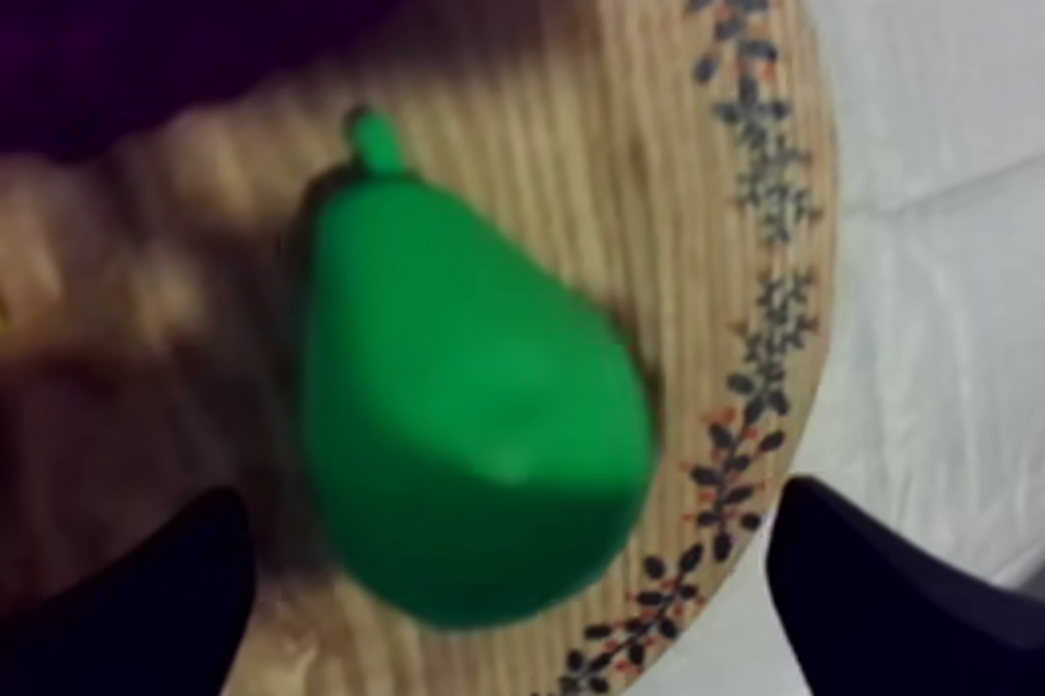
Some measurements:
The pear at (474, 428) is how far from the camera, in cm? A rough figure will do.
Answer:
12 cm.
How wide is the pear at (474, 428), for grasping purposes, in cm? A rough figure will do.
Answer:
7 cm.
